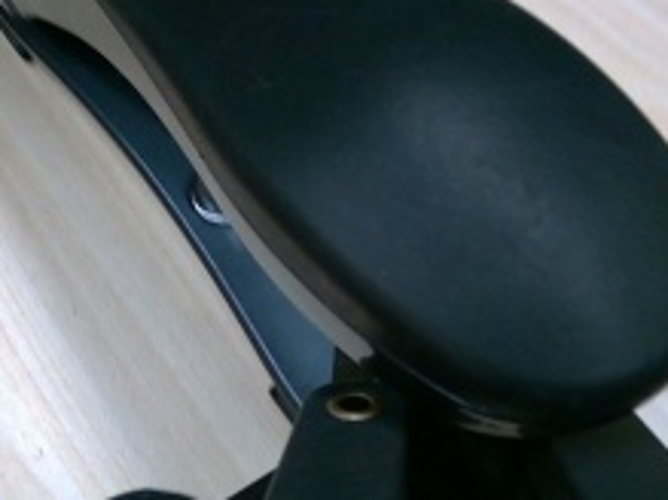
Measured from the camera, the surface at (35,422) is 16 cm away.
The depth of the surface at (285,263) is 8 cm.
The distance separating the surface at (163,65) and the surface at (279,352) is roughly 8 cm.
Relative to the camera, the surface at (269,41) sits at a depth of 9 cm.
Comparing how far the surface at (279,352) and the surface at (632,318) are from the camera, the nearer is the surface at (632,318).
